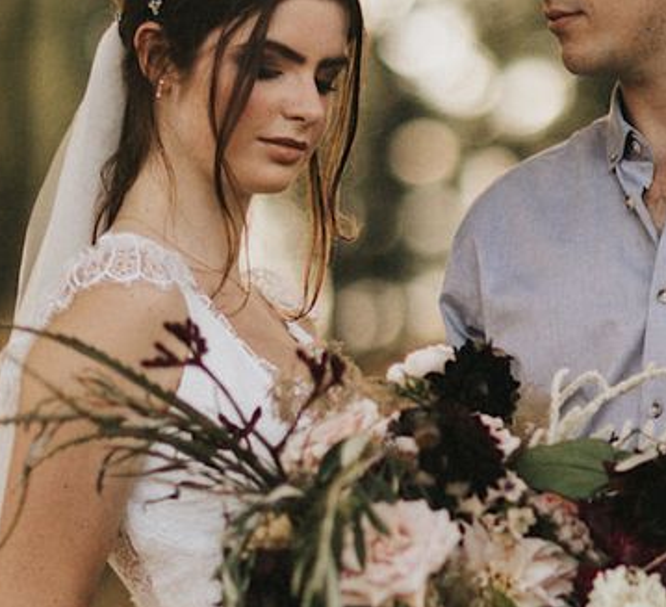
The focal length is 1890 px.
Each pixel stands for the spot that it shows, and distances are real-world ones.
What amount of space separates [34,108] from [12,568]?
1713 centimetres

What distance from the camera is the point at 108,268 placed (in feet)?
10.0

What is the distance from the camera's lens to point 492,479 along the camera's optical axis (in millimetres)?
2560

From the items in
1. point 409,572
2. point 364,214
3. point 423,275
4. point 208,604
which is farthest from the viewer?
point 423,275

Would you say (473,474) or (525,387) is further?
(525,387)

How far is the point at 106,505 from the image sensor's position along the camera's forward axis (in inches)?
115

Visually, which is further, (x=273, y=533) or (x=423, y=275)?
(x=423, y=275)

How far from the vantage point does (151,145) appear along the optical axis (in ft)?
11.0

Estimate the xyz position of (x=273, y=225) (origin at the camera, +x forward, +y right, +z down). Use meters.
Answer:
(20.98, -0.65, -0.86)

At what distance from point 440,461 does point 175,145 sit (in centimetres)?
101

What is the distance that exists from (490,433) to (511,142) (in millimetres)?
30948

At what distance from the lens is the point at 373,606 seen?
2437 mm

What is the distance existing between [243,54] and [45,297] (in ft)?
1.72

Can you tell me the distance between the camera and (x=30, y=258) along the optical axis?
3.56 meters

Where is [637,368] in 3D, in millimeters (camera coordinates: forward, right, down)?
(3309, 538, 115)

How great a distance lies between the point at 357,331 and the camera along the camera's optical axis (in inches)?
1368

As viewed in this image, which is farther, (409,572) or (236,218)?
(236,218)

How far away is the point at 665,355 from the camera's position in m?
3.25

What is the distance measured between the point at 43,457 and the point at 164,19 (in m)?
1.06

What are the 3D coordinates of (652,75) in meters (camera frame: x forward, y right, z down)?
(3.48, 0.59, -0.42)

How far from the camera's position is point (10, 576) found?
115 inches

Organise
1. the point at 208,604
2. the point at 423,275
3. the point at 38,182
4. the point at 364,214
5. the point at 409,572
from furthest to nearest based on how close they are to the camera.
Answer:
the point at 423,275 > the point at 364,214 > the point at 38,182 > the point at 208,604 > the point at 409,572

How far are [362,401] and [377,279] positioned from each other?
3281 cm
